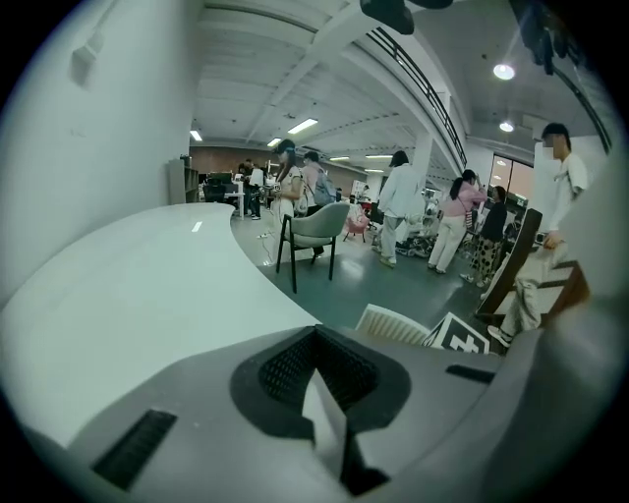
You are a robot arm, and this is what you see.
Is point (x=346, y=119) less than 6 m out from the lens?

yep

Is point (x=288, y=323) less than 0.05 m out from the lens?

nope

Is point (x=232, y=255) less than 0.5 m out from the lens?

yep

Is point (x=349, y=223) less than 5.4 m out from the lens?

yep

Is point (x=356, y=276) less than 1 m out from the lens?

nope

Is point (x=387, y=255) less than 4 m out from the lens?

yep

